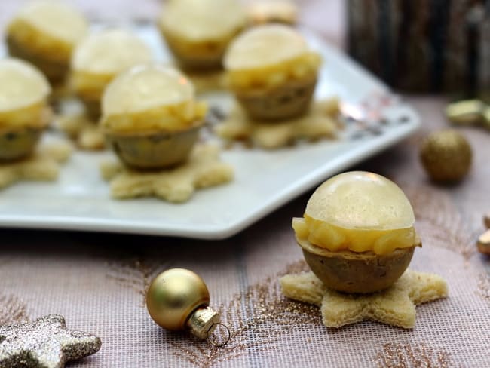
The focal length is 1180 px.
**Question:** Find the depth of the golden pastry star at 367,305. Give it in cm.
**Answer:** I'd say 42.7 cm.

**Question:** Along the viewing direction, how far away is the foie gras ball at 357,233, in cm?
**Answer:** Looks like 41.2 cm.

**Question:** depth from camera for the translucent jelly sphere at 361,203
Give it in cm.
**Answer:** 41.3 cm.

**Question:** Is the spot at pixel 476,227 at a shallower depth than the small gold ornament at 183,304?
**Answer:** No

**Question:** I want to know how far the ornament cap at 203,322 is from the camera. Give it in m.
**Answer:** Close to 0.414 m.

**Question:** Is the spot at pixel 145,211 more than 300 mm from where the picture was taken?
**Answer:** Yes

